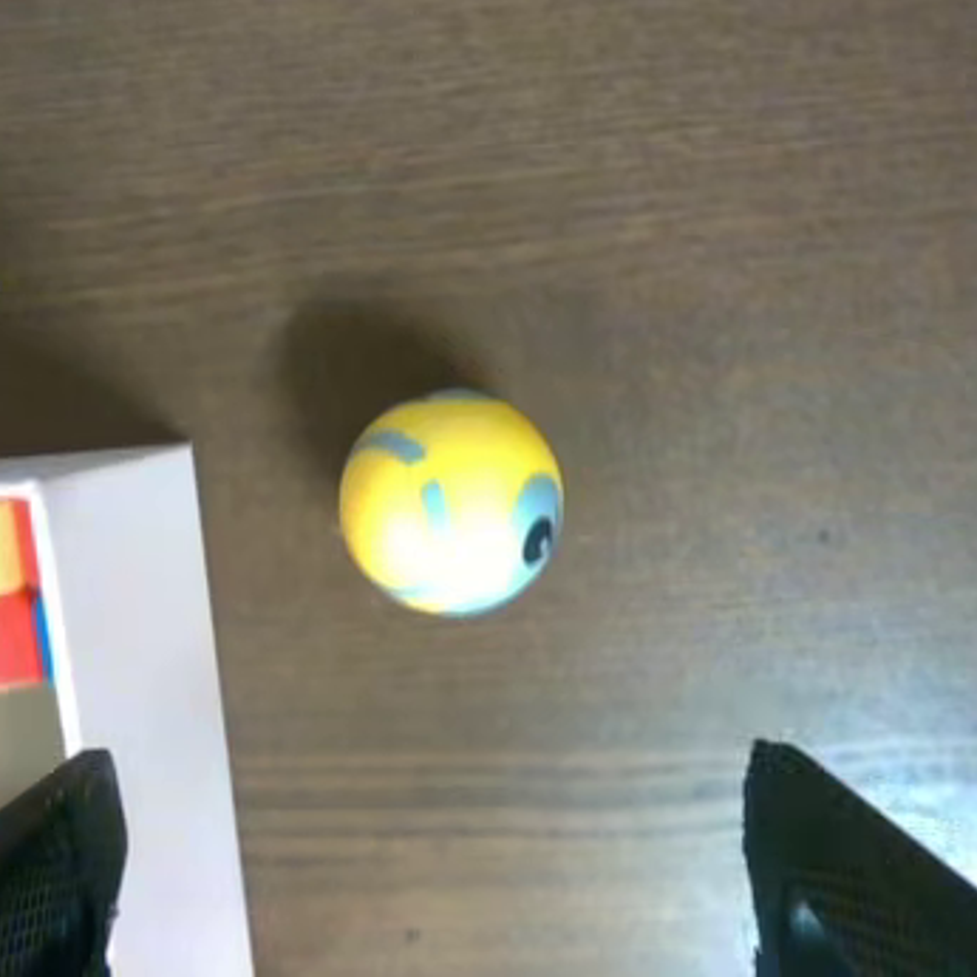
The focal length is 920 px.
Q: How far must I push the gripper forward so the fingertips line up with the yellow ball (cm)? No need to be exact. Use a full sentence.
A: Counting only the direction the gripper points, the yellow ball is ahead of the jaw tips by 13 cm.
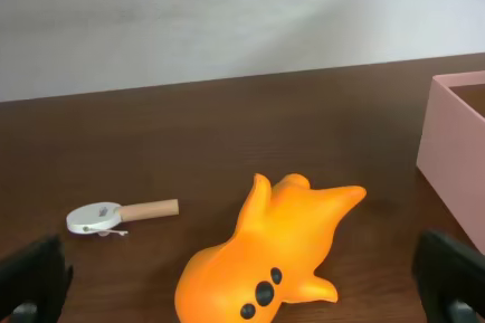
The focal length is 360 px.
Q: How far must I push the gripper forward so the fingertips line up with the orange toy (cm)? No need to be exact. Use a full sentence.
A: Counting only the direction the gripper points, the orange toy is ahead of the jaw tips by 8 cm.
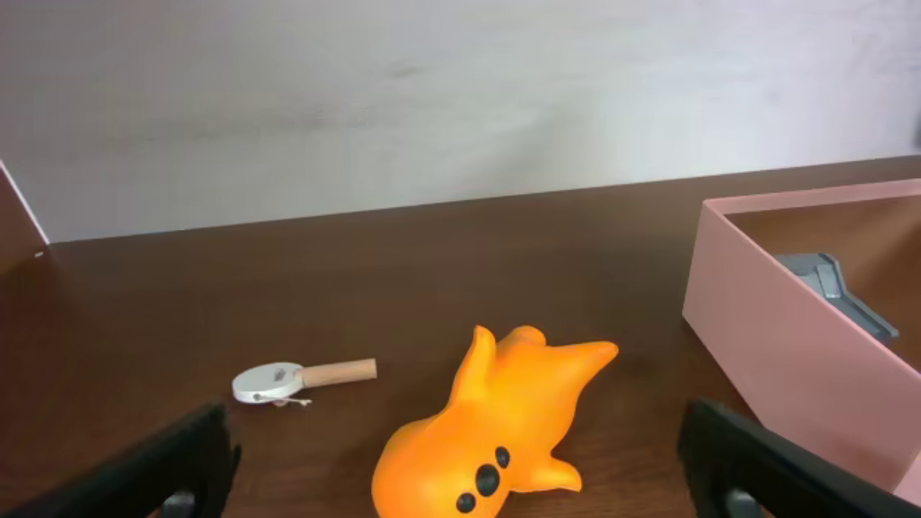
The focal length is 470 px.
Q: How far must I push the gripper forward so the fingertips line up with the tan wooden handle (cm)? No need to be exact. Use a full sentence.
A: Counting only the direction the gripper points, the tan wooden handle is ahead of the jaw tips by 20 cm.
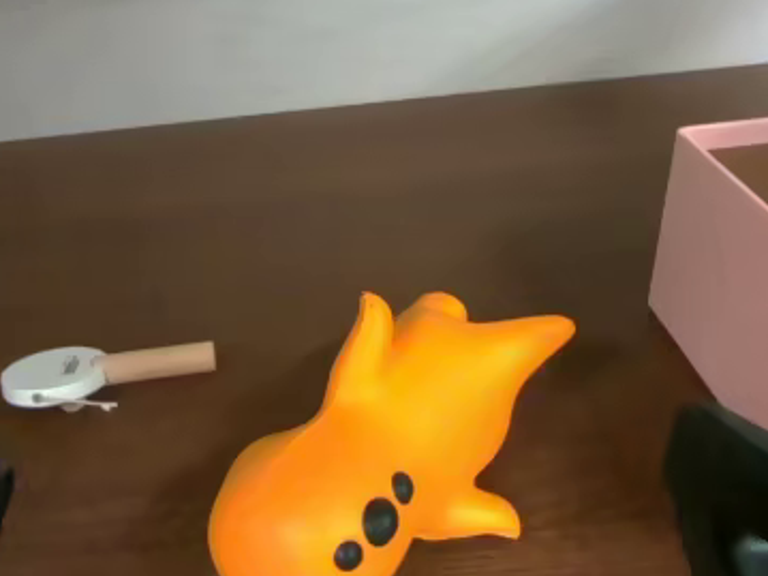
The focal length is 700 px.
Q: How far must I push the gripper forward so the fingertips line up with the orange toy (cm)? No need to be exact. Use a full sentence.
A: Counting only the direction the gripper points, the orange toy is ahead of the jaw tips by 8 cm.
